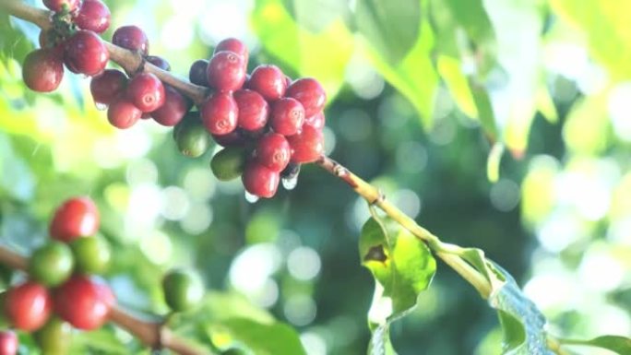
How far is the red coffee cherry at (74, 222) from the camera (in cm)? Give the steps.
Edges: (50, 221), (99, 221)
Physical size ~ 2.0 cm
Size in the image = 99 - 50 = 49 px
Focal length ~ 2350 px
Distance from the camera = focal length * physical size / size in the image = 2350 * 2.0 / 49 = 95.9 cm
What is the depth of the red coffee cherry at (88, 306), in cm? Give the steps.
Edges: (57, 289), (108, 316)
Physical size ~ 2.3 cm
Size in the image = sqrt((108 - 57)**2 + (316 - 289)**2) = 58 px
Distance from the camera = focal length * physical size / size in the image = 2350 * 2.3 / 58 = 93.2 cm
